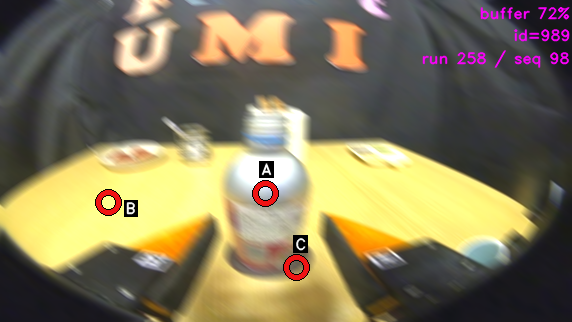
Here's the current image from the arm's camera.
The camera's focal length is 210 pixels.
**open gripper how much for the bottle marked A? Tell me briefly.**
Probably around 6.8 cm.

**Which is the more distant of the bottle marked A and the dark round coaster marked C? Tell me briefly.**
The dark round coaster sits farther back.

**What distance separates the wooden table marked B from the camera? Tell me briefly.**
Approximately 29.4 cm.

